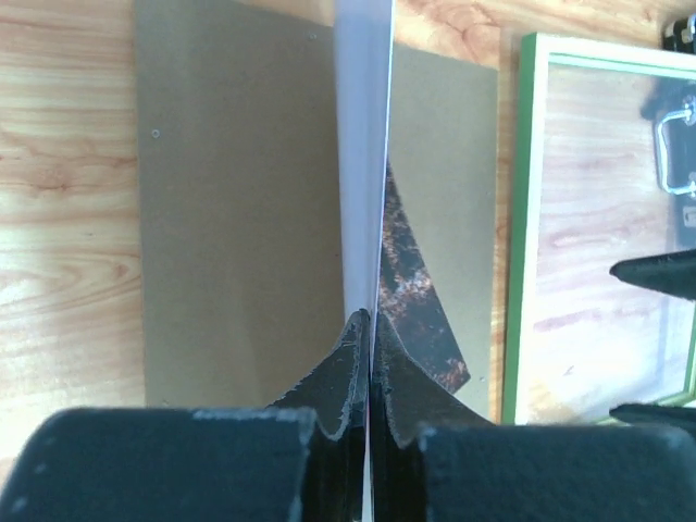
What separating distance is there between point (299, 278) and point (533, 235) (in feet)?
0.768

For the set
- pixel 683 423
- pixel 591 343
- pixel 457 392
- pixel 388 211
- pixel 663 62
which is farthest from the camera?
pixel 591 343

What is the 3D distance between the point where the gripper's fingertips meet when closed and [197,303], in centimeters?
18.9

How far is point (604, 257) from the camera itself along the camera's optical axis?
54.1cm

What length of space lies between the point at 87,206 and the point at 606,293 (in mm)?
541

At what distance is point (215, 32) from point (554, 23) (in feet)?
1.107

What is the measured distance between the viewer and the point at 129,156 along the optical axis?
0.966ft

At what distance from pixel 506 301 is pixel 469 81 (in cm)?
21.4

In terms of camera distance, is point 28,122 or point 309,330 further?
point 309,330

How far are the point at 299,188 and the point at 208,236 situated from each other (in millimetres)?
73

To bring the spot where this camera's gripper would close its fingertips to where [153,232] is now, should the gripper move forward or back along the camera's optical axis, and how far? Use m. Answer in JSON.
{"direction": "forward", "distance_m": 0.143}

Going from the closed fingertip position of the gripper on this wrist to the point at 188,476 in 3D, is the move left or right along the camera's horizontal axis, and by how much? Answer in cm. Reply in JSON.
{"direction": "left", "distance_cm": 1.8}

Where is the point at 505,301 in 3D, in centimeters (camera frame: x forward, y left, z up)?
(46.3, -15.8, -4.1)

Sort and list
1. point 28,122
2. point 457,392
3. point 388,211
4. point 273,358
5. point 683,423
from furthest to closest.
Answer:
point 457,392
point 388,211
point 273,358
point 28,122
point 683,423

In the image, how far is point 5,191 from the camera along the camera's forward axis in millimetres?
269

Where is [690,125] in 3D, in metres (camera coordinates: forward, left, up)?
(0.543, -0.414, 0.164)

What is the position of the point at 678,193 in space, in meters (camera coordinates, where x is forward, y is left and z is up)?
(0.573, -0.421, 0.087)

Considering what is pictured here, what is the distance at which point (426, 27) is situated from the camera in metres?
0.385

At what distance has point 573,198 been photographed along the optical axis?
1.645 ft

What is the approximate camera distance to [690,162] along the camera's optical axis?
0.558 meters

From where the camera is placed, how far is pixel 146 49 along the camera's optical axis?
28.5cm

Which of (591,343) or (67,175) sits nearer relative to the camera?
(67,175)

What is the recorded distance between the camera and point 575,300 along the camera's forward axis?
525mm

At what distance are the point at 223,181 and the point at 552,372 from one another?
41.7cm

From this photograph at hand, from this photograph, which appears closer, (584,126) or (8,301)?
(8,301)

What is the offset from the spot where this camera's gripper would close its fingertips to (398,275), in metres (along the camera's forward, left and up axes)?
(0.239, -0.035, 0.007)

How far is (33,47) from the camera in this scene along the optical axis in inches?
10.50
